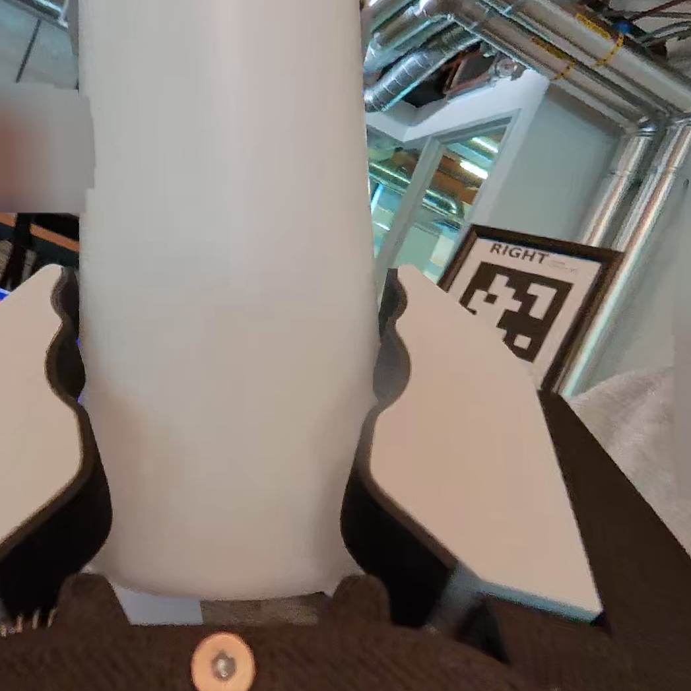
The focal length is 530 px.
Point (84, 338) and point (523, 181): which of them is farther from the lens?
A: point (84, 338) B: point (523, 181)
B: point (523, 181)
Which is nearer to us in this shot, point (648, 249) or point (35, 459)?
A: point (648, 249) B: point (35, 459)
B: point (35, 459)
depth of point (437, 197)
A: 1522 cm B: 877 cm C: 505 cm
C: 505 cm
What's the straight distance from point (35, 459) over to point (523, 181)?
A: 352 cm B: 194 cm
A: 352 cm
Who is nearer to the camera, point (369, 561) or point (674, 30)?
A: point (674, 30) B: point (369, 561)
B: point (369, 561)
